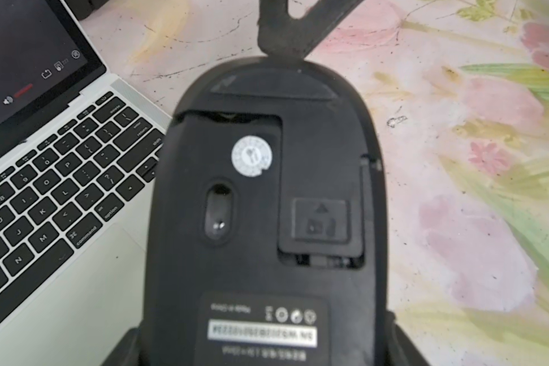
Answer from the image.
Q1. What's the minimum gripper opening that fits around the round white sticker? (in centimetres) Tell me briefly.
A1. Probably around 1.0 centimetres.

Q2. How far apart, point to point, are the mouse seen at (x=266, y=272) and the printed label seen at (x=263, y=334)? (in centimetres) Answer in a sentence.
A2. They're about 1.1 centimetres apart.

